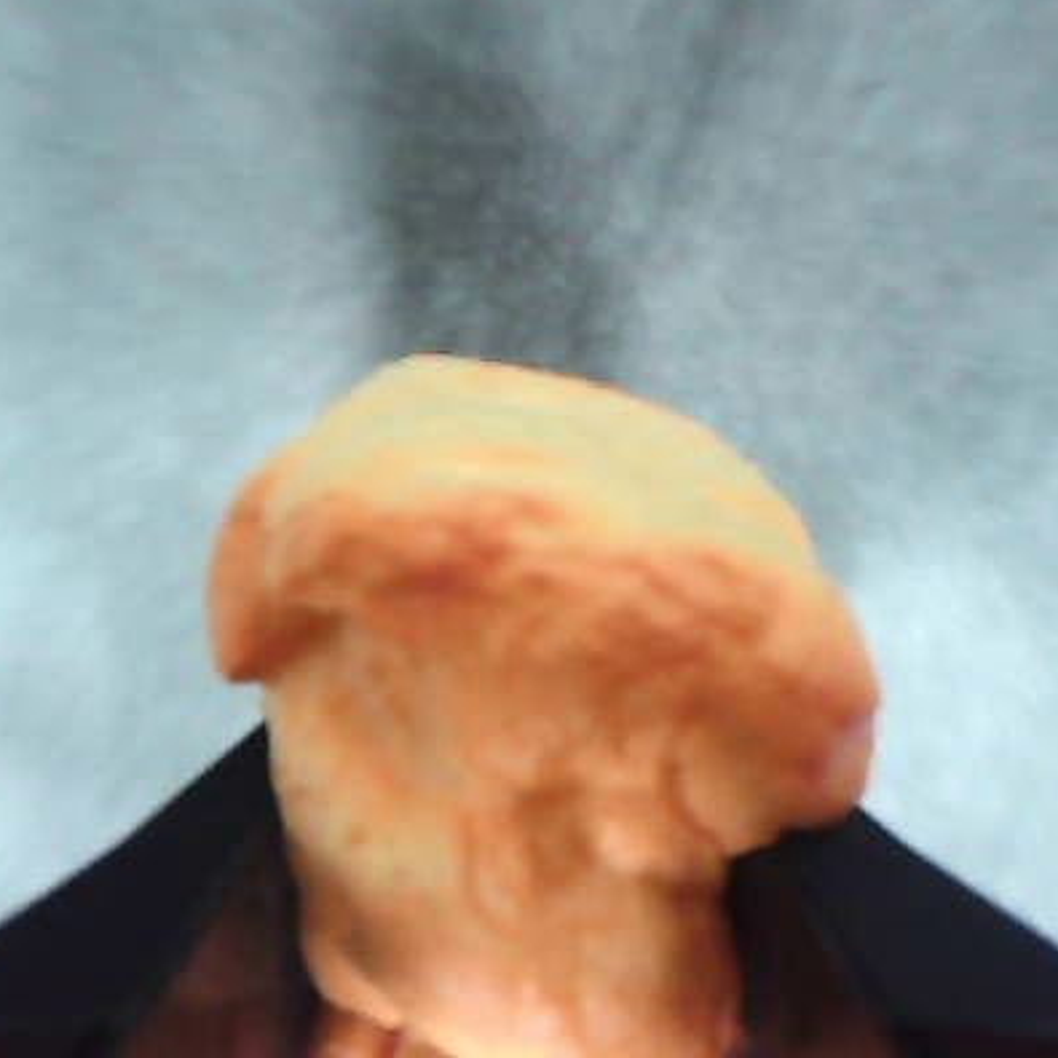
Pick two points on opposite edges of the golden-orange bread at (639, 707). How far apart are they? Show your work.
True size ≈ 4.3 cm
Opposite edges: (263, 707), (877, 707)
Size in pixels = 877 - 263 = 614 px
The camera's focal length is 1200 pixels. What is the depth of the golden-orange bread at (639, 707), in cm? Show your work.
Distance from the camera = focal length · true size / size in pixels = 1200 · 4.3 / 614 = 8.4 cm
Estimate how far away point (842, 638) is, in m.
0.09
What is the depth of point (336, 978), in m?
0.08
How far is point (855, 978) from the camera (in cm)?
7.0
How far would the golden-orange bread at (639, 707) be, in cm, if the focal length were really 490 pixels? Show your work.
Distance from the camera = focal length · true size / size in pixels = 490 · 4.3 / 614 = 3.4 cm
